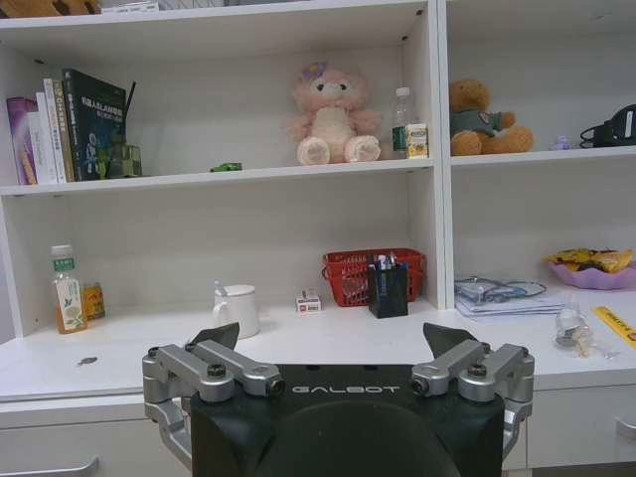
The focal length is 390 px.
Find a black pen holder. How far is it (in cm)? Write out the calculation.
Location: (388, 292)
Edges: (387, 271), (388, 317)
Span in pixels = √((388 - 387)² + (317 - 271)²) = 46 px
Actual span ≈ 10.5 cm
Depth = focal length · actual span / span in pixels = 390 · 10.5 / 46 = 89.0 cm
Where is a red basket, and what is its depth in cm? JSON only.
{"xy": [360, 277], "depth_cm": 94.4}
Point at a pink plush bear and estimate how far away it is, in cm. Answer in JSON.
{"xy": [328, 116], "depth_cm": 94.8}
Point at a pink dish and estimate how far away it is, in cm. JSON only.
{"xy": [594, 270], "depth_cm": 93.7}
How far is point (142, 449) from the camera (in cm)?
57.1
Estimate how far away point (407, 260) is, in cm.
94.5
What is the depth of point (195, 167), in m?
1.085
